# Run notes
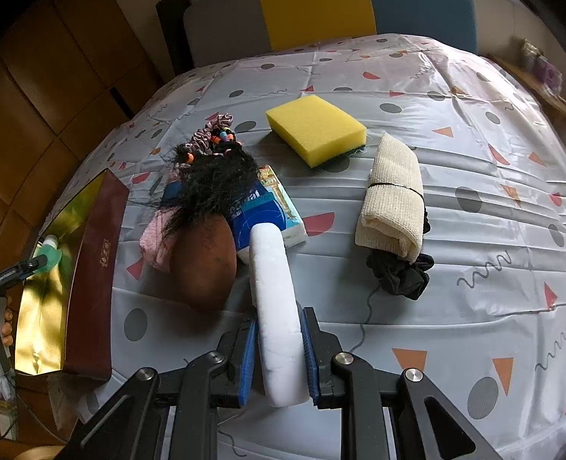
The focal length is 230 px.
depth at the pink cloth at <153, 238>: 162 mm
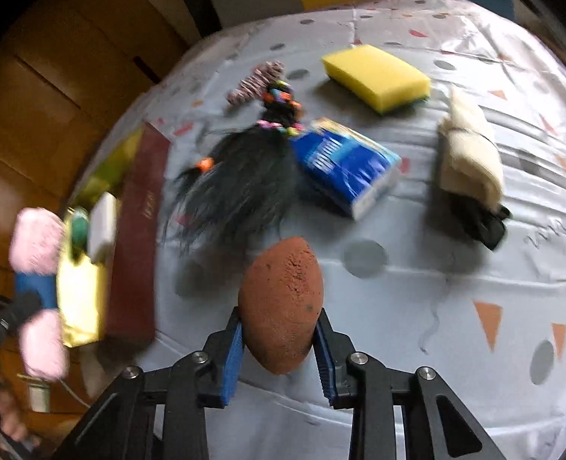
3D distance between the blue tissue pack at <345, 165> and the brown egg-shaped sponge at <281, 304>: 96 mm
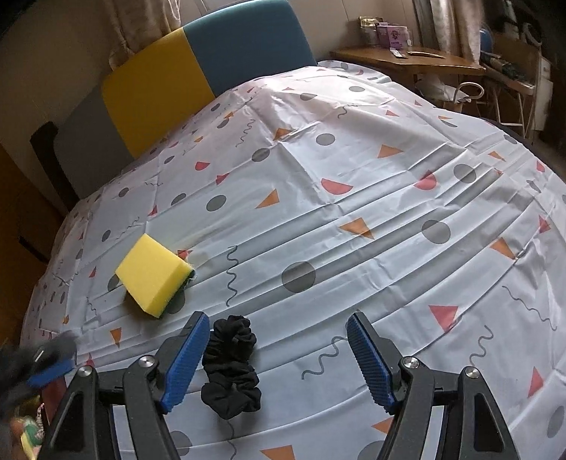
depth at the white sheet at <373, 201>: 230 mm
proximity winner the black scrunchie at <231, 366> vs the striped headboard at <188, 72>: The black scrunchie
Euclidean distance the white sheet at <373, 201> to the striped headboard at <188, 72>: 741 mm
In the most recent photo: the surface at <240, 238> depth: 251 mm
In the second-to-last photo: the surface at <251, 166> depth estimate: 120 mm
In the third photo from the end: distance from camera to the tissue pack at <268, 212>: 168 mm
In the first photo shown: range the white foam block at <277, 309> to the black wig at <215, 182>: 93 mm
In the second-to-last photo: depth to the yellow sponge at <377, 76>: 166 mm
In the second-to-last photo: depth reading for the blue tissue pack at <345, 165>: 141 mm
